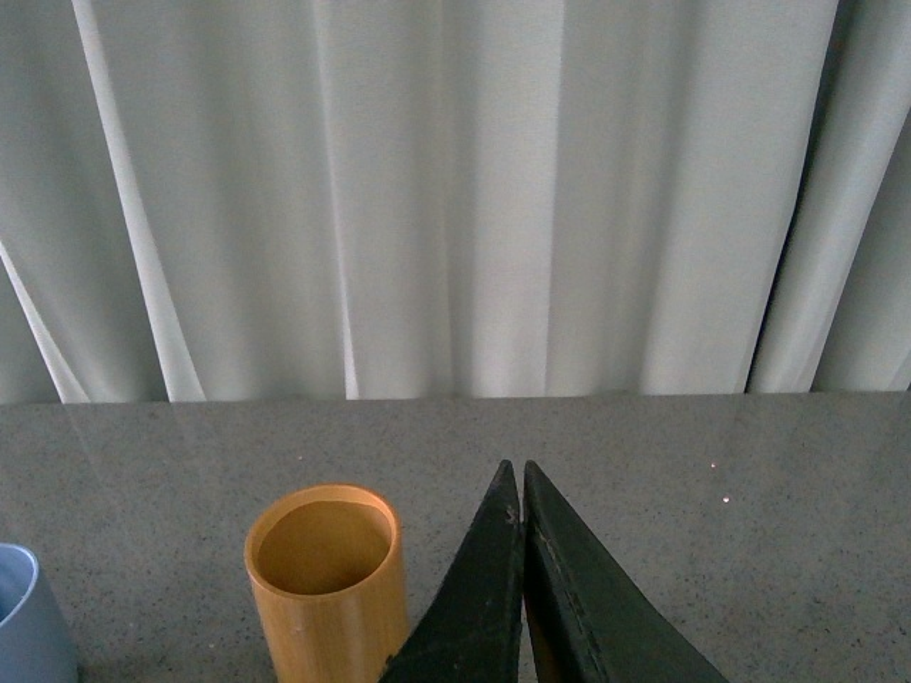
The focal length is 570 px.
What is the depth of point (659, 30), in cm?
47.4
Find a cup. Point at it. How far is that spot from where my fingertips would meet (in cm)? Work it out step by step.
Where the fingertips would meet: pixel (500, 476), depth ~ 10.0 cm
Cup: pixel (323, 548), depth ~ 34.0 cm
Forward = object depth - fingertip depth = 34.0 - 10.0 = 24.0 cm
Right of the fingertips ~ -8.8 cm
Down from the fingertips ~ 9.8 cm
Distance = sqrt(forward**2 + right**2 + down**2) = sqrt(24.0**2 + (-8.8)**2 + 9.8**2) = 27.4 cm
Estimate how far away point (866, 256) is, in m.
0.567
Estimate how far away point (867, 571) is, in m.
0.426
